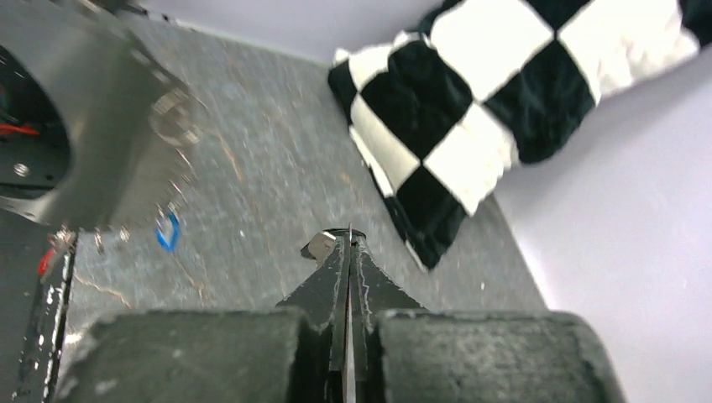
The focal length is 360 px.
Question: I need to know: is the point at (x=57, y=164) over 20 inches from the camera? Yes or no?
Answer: no

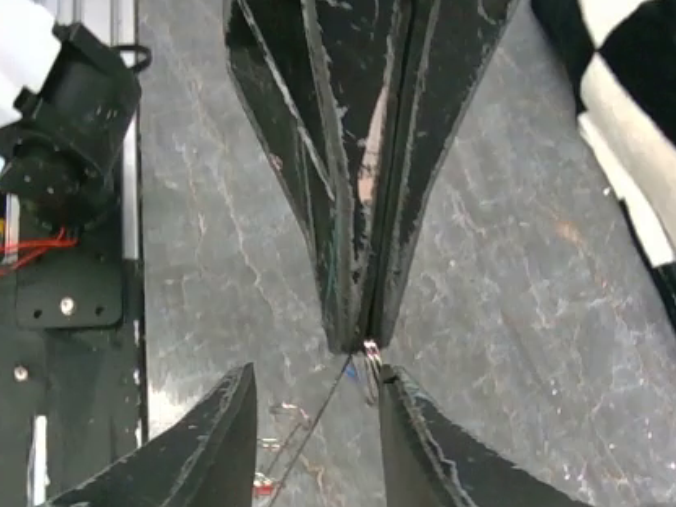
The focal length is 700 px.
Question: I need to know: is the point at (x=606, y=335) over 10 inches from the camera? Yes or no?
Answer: yes

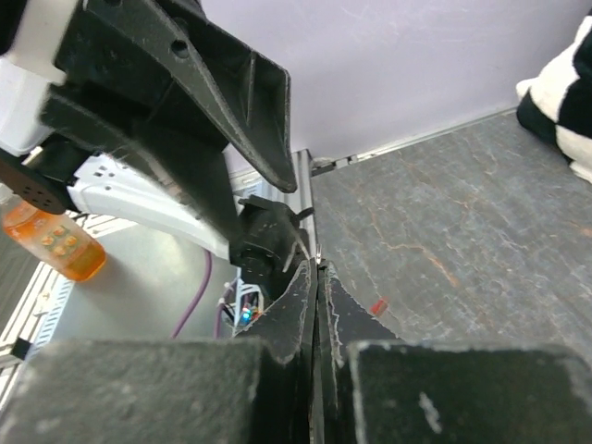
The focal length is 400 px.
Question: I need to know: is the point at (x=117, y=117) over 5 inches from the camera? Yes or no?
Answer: yes

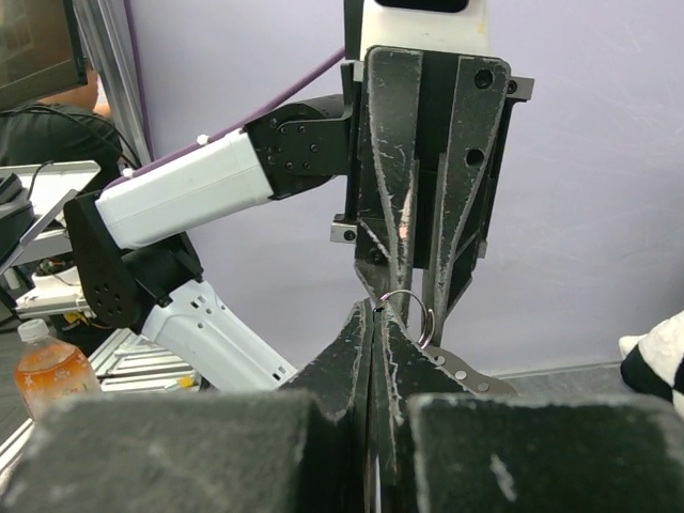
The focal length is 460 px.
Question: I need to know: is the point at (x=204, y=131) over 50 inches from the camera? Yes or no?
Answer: no

